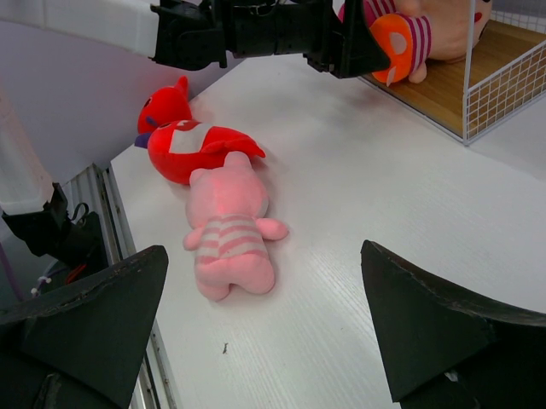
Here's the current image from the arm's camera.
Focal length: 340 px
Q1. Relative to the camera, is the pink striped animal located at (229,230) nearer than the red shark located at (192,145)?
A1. Yes

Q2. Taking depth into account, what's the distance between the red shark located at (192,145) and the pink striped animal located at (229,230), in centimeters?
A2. Roughly 19.8 cm

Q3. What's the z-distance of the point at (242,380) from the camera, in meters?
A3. Roughly 0.354 m

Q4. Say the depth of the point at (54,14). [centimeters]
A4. Roughly 32.8 cm

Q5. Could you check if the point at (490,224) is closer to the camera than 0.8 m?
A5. Yes

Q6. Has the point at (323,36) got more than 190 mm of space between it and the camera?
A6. Yes

